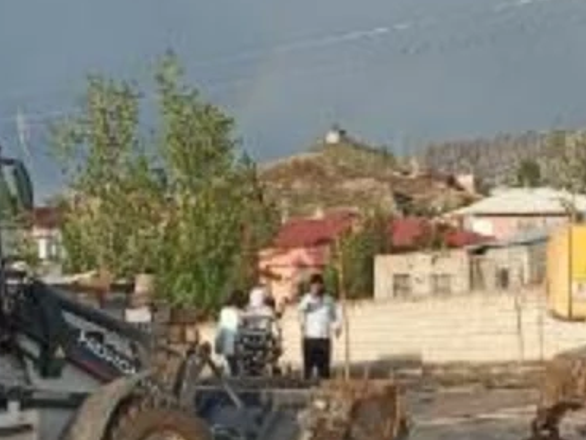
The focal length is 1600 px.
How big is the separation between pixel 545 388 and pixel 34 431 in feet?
19.5

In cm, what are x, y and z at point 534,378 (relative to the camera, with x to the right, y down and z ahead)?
(369, 242, 2413)

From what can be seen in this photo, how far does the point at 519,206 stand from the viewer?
60646 millimetres

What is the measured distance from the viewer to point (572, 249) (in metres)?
14.1

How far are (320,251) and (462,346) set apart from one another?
22.6m

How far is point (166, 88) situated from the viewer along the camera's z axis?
120 ft

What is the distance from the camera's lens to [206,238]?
34448mm

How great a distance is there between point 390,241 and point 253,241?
1135 cm

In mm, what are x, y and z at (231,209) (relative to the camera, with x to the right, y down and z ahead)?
(-1322, -212, 35235)

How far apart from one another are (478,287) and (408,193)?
40783 millimetres

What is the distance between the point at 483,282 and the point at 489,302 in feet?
26.4

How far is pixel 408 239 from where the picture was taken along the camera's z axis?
52899 mm

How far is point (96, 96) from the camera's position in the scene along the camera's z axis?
1431 inches

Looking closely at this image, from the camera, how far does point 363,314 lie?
3026 cm

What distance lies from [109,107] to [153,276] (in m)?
4.51

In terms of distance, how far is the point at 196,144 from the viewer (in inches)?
1424

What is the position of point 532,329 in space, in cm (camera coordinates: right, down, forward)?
(430, 195, 2839)

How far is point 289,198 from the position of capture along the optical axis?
76.9m
